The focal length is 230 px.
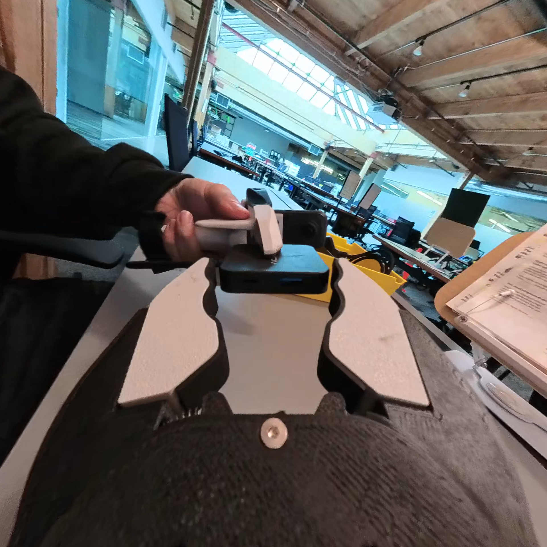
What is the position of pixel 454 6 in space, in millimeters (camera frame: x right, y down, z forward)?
(2261, -3335, 2866)

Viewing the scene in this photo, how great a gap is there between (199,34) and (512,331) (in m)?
5.511

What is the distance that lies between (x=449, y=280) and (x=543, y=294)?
1.479 metres

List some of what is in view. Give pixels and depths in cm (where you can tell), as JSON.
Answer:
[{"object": "yellow bin", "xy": [370, 279]}, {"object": "white table", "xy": [265, 340], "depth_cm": 31.0}, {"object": "switch", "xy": [275, 275], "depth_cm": 12.2}]

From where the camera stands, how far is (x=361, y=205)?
3.154 meters

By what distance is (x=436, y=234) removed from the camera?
6.238 feet

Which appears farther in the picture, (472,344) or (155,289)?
(472,344)

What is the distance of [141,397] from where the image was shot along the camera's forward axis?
0.060 metres

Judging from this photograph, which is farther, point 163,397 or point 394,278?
point 394,278

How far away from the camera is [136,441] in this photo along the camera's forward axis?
0.052m

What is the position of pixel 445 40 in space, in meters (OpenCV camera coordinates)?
(2.562, -3.461, 3.415)

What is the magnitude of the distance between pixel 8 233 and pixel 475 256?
6686 mm

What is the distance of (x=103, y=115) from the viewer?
431.9cm

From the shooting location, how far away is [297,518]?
3.9 cm

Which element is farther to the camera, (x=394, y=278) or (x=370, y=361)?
(x=394, y=278)

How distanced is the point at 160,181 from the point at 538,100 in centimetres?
595.4

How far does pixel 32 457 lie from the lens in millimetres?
137

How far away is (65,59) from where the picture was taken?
3.727m
